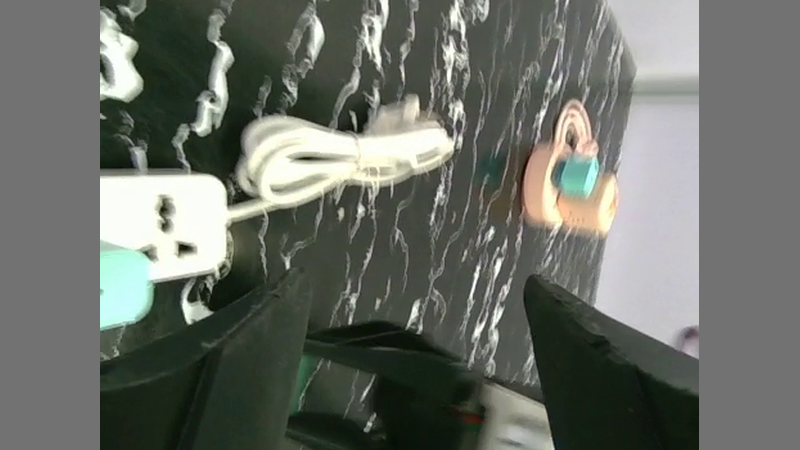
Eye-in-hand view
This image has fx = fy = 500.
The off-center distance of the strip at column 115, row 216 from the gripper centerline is 5.1 inches to the left.
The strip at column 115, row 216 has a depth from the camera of 8.3 inches.
